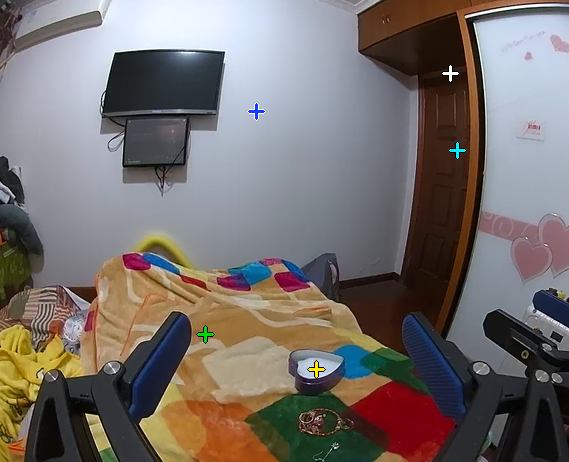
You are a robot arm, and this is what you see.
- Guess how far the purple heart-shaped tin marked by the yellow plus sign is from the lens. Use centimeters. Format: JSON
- {"estimate_cm": 40}
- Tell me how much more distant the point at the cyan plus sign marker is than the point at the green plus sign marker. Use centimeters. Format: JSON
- {"estimate_cm": 111}
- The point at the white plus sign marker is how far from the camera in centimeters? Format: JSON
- {"estimate_cm": 150}
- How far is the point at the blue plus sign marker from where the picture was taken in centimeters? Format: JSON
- {"estimate_cm": 151}
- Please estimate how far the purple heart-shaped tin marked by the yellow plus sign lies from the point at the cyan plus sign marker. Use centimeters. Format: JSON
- {"estimate_cm": 198}
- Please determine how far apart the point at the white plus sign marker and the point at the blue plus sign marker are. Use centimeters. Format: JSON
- {"estimate_cm": 167}
